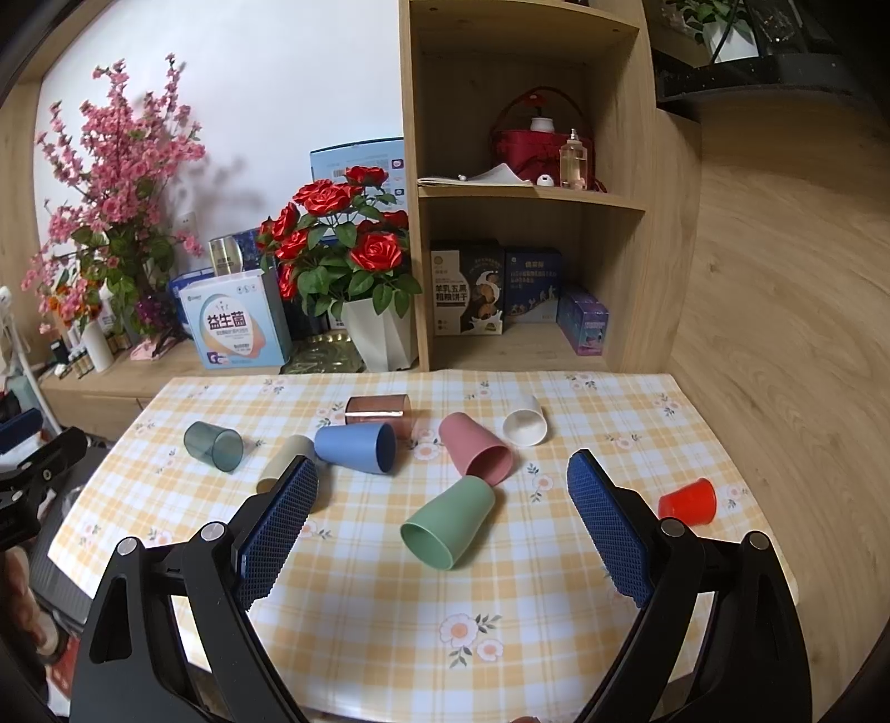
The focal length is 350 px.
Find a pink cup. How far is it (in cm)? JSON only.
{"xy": [474, 445], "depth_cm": 42.8}
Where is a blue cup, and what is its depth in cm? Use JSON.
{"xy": [366, 447], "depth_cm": 43.2}
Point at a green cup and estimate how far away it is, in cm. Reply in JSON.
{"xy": [443, 528], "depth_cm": 32.1}
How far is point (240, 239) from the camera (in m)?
0.731
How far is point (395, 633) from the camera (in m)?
0.275
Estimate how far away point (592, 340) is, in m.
0.749
